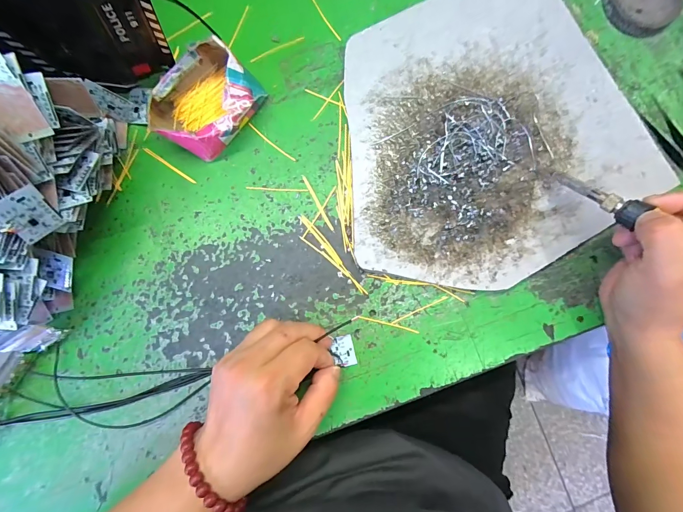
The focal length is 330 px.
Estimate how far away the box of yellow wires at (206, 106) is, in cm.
27.3
